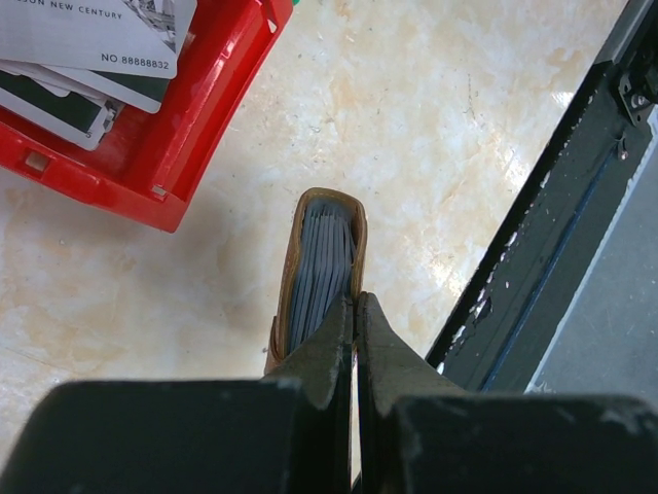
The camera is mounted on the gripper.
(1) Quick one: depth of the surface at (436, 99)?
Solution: 0.302 meters
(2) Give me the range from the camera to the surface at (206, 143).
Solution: 0.198 meters
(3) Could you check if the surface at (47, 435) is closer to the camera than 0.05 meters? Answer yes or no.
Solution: yes
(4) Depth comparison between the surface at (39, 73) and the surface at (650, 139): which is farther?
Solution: the surface at (650, 139)
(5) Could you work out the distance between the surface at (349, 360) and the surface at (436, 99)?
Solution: 0.251 meters
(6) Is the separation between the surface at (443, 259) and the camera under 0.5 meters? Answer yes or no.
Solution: yes
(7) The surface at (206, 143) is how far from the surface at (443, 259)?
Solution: 0.201 meters
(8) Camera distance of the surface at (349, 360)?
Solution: 0.096 meters
